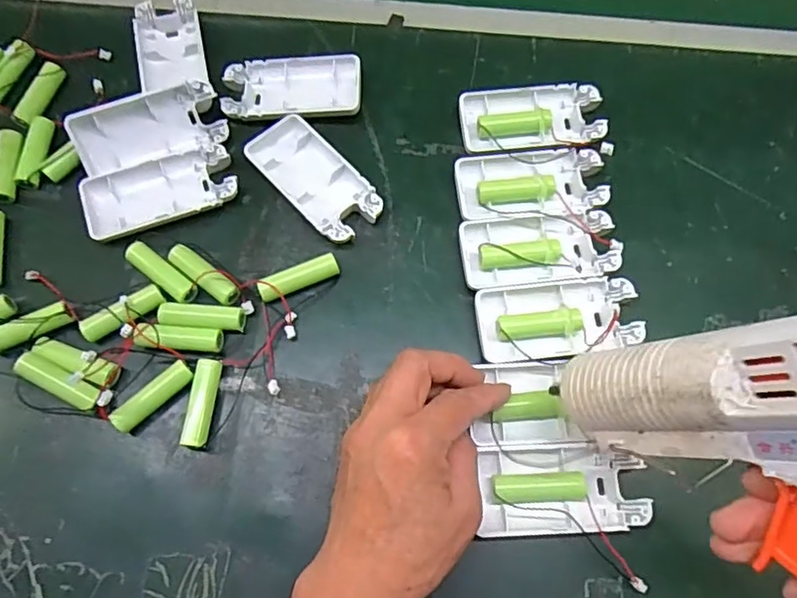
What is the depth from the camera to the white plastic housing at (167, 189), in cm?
37.6
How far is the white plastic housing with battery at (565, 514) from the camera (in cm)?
30.9
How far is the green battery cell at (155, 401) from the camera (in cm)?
33.2
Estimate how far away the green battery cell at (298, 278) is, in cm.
35.3
